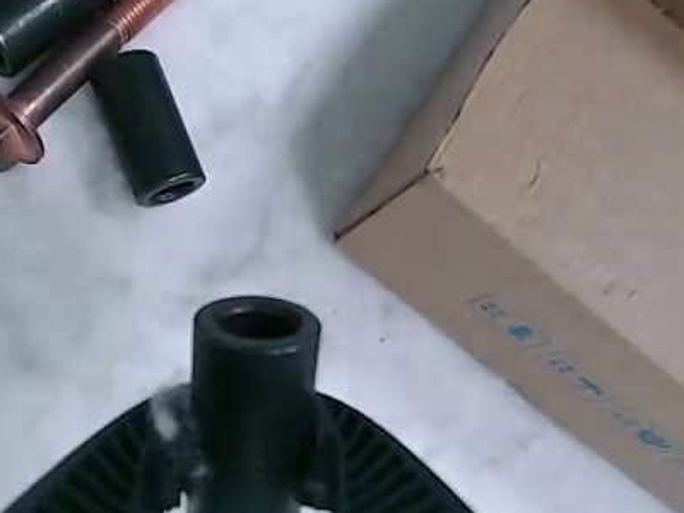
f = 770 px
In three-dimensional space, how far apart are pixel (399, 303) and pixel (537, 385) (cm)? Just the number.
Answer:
4.0
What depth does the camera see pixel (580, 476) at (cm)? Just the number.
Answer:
20.8
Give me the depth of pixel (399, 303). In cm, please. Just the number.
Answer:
20.3
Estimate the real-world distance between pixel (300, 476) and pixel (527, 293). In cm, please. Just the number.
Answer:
7.5
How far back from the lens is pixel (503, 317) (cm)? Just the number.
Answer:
18.2
